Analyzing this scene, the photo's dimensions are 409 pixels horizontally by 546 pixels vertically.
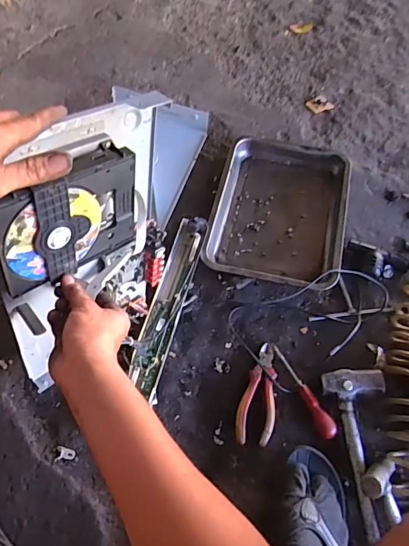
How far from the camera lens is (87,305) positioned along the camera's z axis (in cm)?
47.8

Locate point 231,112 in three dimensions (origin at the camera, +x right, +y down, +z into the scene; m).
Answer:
(0.067, -0.390, 1.054)

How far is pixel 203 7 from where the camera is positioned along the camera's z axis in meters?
1.232

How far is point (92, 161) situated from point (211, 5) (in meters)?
1.011

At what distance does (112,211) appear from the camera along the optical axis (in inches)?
21.51

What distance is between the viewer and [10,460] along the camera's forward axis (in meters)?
0.668

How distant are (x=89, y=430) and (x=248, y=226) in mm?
586

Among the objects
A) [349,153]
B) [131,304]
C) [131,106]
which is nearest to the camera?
[131,106]

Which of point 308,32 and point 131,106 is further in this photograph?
point 308,32

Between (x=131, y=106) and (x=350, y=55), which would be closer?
(x=131, y=106)

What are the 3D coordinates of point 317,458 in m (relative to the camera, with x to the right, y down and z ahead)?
(0.175, 0.288, 0.674)

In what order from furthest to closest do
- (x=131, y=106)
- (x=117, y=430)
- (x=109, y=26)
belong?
(x=109, y=26) > (x=131, y=106) > (x=117, y=430)

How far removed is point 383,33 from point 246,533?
133.0cm

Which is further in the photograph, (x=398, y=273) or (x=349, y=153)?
(x=349, y=153)

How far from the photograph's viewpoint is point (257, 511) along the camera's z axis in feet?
2.135

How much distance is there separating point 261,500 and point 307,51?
1.092 meters

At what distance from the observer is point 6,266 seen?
18.09 inches

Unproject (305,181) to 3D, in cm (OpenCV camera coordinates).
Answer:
(22.3, -20.1, 95.1)

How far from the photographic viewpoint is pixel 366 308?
0.843m

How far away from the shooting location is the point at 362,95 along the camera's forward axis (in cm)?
110.6

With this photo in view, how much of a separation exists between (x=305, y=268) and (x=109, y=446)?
565 millimetres

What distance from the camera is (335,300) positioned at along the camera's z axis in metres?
0.841

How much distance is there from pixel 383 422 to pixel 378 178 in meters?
0.540
